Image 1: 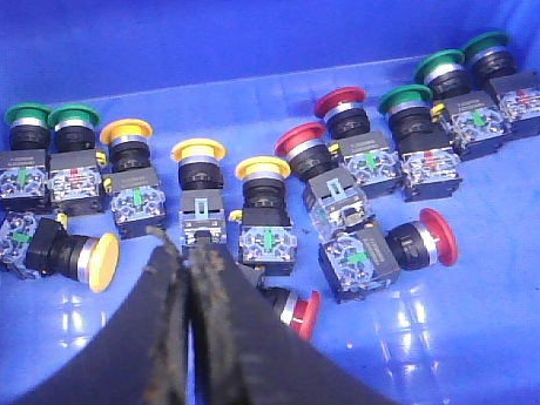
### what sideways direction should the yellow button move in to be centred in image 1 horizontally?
Right.

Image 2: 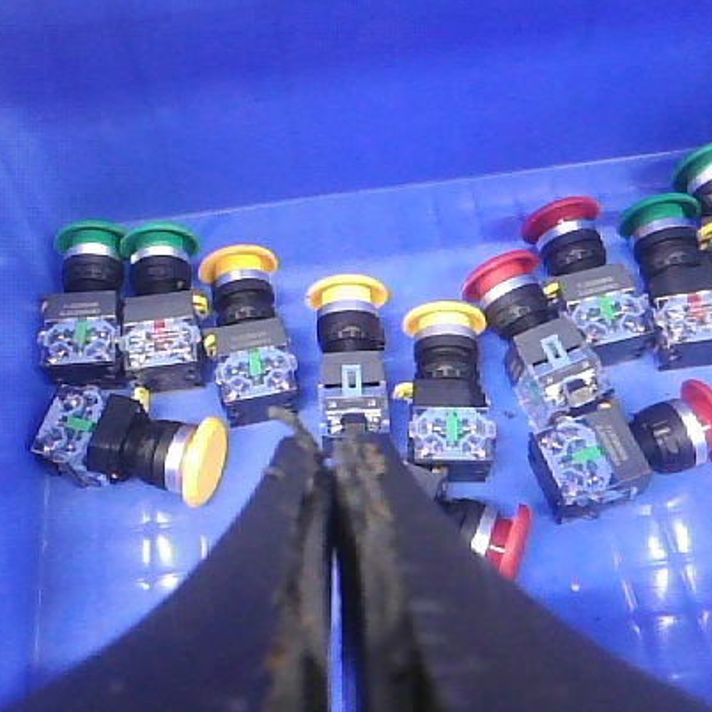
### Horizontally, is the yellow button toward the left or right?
Left.

